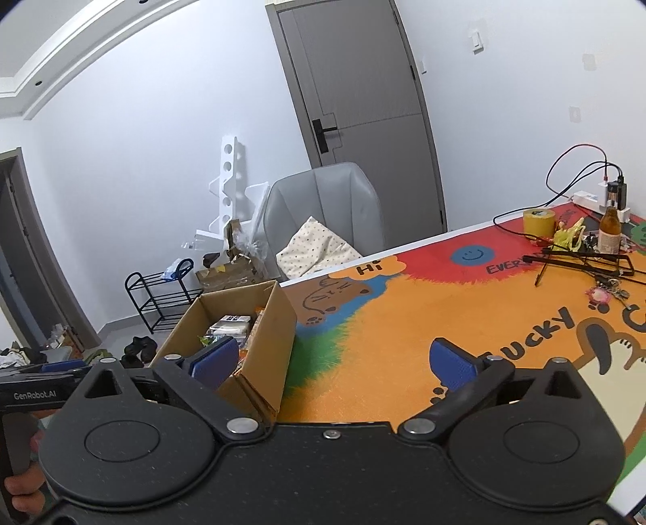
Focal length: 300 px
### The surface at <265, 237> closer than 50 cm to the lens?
Nope

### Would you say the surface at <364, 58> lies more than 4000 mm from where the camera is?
Nope

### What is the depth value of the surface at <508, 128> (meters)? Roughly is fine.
That's 1.05 m.

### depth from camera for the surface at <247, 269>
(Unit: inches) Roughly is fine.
I'd say 74 in.

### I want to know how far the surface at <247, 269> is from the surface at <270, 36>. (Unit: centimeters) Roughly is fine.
That's roughly 161 cm.

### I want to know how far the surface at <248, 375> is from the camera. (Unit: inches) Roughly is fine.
Approximately 12 in.

